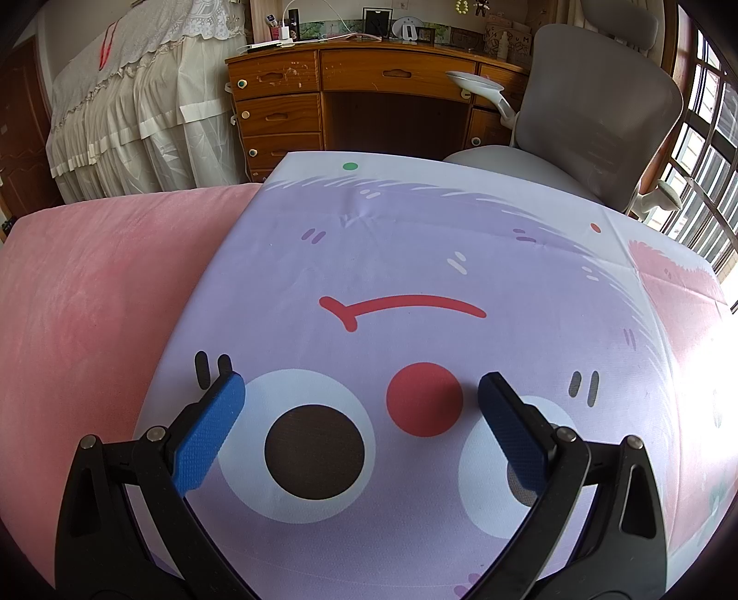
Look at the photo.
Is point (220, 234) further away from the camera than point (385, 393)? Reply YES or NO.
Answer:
YES
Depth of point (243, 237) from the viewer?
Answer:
198 millimetres
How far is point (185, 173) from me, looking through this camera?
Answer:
1017 millimetres
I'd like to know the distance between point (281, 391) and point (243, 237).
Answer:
124 millimetres
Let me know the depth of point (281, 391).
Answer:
131 millimetres
